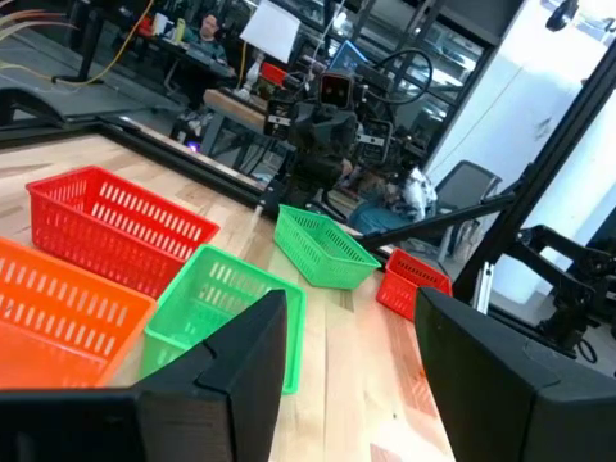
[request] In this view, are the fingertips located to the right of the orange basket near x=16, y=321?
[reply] Yes.
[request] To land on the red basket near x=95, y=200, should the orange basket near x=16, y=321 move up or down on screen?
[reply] Up.
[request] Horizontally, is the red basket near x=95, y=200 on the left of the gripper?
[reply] Yes.
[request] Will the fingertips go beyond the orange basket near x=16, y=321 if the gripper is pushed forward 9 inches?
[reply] Yes.
